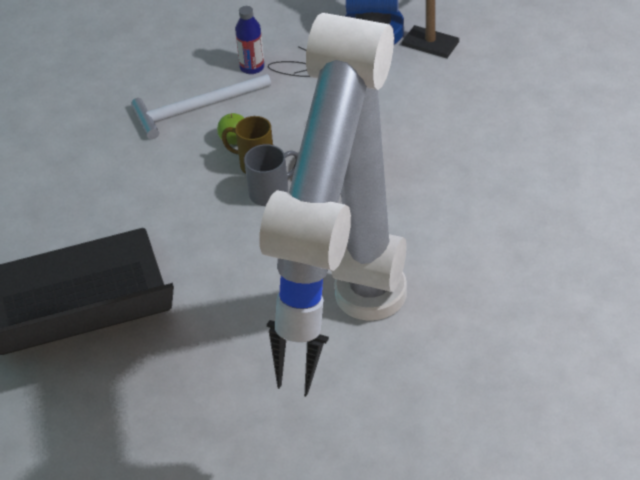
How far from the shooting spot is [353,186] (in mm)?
2531

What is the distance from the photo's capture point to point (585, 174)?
2997 millimetres

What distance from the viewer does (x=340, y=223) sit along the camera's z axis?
2247 mm

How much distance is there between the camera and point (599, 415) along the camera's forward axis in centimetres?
258.7

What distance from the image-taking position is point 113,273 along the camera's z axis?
286.4 cm

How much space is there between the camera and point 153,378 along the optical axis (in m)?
2.698

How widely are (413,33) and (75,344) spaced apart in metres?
1.064

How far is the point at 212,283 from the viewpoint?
2.849 m

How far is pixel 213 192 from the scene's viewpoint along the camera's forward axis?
118.90 inches

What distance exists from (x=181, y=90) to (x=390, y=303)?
2.577 feet

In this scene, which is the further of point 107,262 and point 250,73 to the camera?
point 250,73

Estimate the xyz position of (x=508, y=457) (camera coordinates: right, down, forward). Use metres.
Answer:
(0.316, 0.364, 2.537)

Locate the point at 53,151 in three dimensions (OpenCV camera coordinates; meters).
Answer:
(-0.551, -0.183, 3.131)

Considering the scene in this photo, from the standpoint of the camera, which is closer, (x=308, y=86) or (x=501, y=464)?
(x=501, y=464)

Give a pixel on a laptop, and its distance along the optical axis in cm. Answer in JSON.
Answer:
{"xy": [79, 287], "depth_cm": 284.4}

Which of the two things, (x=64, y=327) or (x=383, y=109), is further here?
(x=383, y=109)

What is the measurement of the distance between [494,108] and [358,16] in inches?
14.78

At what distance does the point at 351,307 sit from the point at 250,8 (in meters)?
0.772

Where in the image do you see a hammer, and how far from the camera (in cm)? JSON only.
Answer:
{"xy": [192, 103], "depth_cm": 317.9}
